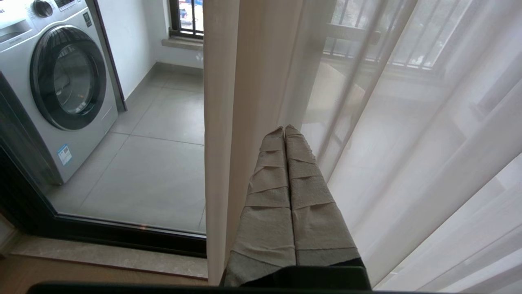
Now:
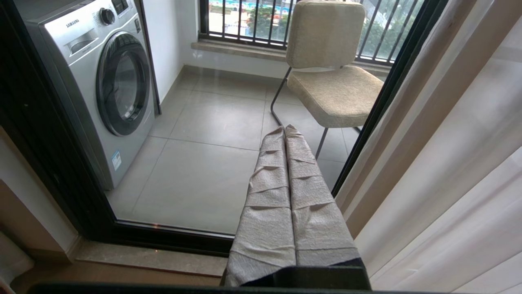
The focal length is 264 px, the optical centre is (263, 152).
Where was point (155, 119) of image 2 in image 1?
[119, 115]
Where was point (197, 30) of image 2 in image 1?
[167, 26]
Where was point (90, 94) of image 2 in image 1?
[23, 86]
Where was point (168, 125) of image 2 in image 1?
[132, 121]
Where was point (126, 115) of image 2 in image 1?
[77, 109]
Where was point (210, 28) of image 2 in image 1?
[182, 25]
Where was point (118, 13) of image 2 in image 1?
[59, 6]
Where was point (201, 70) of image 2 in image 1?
[174, 67]
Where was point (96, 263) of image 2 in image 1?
[32, 257]
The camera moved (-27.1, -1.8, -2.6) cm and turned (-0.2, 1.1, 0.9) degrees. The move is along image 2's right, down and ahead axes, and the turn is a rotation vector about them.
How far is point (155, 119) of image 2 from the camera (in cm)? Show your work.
Match in image 1: (119, 115)
Lens distortion: small
Corrected for the turn = (119, 115) rotated by (0.2, -1.1, -0.9) degrees = (112, 116)
Parallax in x = 112 - 155 = -43 px
Pixels from centre = 112 - 263 = -151 px
Depth = (focal length · move right - pixels from centre · move ahead) / parallax = (264 · (-27.1) - (-151) · (-2.6)) / (-43) = (-7154.4 - 392.6) / (-43) = -7547 / (-43) = 175.5 cm
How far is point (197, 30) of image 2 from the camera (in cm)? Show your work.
Match in image 1: (167, 26)
Lens distortion: small
Corrected for the turn = (167, 26) rotated by (0.2, -1.1, -0.9) degrees = (159, 26)
Parallax in x = 159 - 197 = -38 px
Pixels from centre = 159 - 263 = -104 px
Depth = (focal length · move right - pixels from centre · move ahead) / parallax = (264 · (-27.1) - (-104) · (-2.6)) / (-38) = (-7154.4 - 270.4) / (-38) = -7424.8 / (-38) = 195.4 cm
